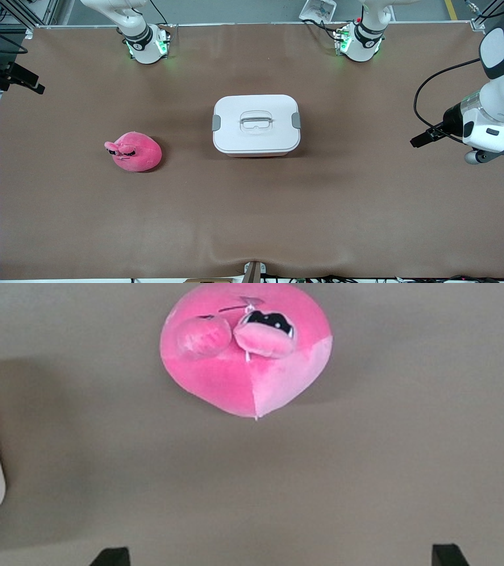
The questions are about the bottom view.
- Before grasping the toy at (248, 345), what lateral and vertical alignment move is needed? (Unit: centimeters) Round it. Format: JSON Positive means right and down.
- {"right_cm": -5, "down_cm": -4}
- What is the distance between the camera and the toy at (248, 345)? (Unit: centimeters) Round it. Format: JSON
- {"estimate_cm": 47}
